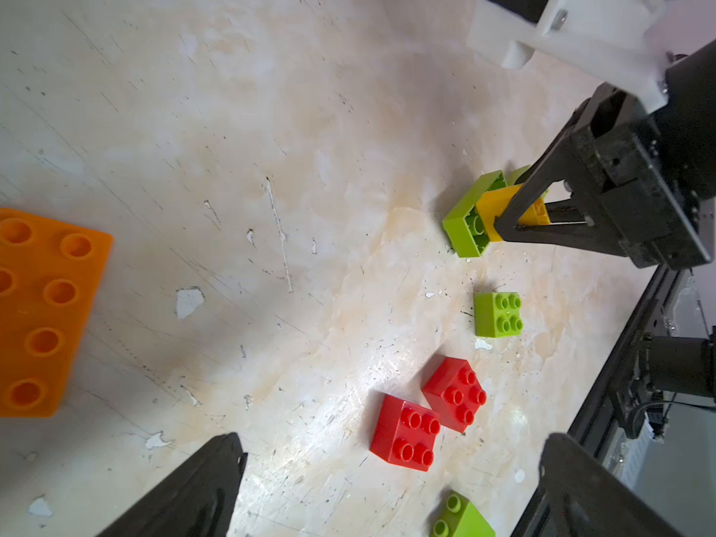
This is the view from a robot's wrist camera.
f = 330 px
With scissors working down from the picture's top, which of the tall lime-green brick @ <461, 531> or the orange brick @ <2, 363> do they reach first? The orange brick.
A scanner reads this picture one horizontal line at a time, beginning with the bottom line. Which of the tall lime-green brick @ <461, 531> or the orange brick @ <2, 363> does it reach first? The tall lime-green brick.
Would the orange brick @ <2, 363> need a longer hook than the tall lime-green brick @ <461, 531> to pull it in to the camera? No.
Suppose two grippers wait at opposite side edges of the image. Which one, right or left, has the longer reach to the orange brick @ <2, 363>? Right.
Which side edge of the image does the orange brick @ <2, 363> manage to be nearer to than the tall lime-green brick @ <461, 531>, right or left? Left.
